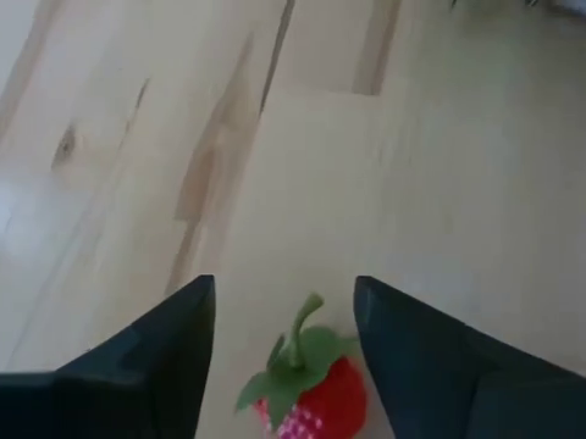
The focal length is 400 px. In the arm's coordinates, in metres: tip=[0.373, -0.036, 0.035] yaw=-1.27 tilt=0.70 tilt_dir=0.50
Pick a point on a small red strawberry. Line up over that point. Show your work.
Small red strawberry: pixel (310, 393)
Where the gripper would land: (293, 305)
Error right in the image ≈ 0.004 m
Error up in the image ≈ -0.026 m
Image right, in the arm's axes = (cos(yaw), sin(yaw)) = (cos(-1.27), sin(-1.27)) = (0.296, -0.955)
Image up, in the arm's axes = (-sin(yaw), cos(yaw)) = (0.955, 0.296)
Move = error right * image right + error up * image up = 0.004 * (0.296, -0.955) + (-0.026) * (0.955, 0.296) = (-0.024, -0.012) m
Goal = tip + move = (0.373, -0.036) + (-0.024, -0.012) = (0.349, -0.048) m
Distance to move = sqrt((-0.024)^2 + (-0.012)^2) = 0.027 m
Already lined up (within 0.02 m)? 0.027 >= 0.02, so no
